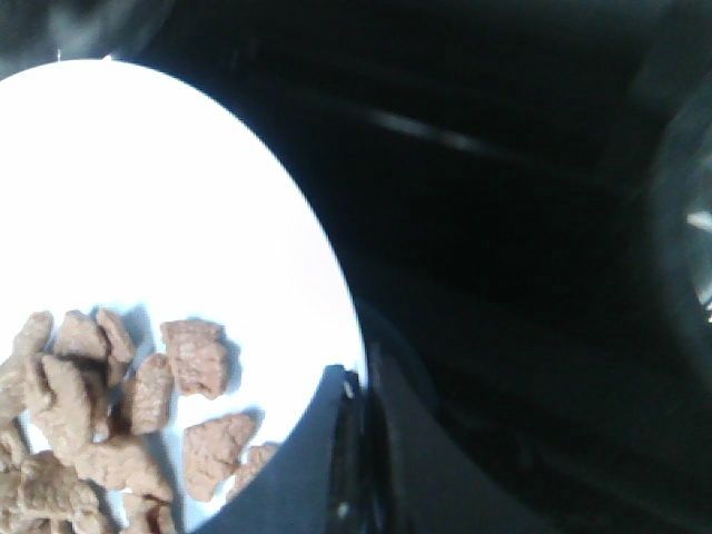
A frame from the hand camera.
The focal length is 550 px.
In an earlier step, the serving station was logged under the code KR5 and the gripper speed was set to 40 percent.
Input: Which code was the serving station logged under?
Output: The serving station was logged under the code KR5.
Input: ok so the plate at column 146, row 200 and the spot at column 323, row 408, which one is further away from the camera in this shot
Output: The plate at column 146, row 200
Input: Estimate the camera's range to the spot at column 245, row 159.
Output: 125 mm
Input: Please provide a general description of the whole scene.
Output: A white plate on the left holds a number of brown, meat-like chunks gathered towards its lower part. The surroundings are very dark, with a blurred, rounded, shiny object at the right edge. Dark gripper parts are visible at the bottom of the view.
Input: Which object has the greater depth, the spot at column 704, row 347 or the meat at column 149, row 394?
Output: The spot at column 704, row 347
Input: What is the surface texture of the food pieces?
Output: Rough and uneven
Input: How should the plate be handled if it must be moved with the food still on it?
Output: It should be kept level and moved slowly so that the food does not slide off.
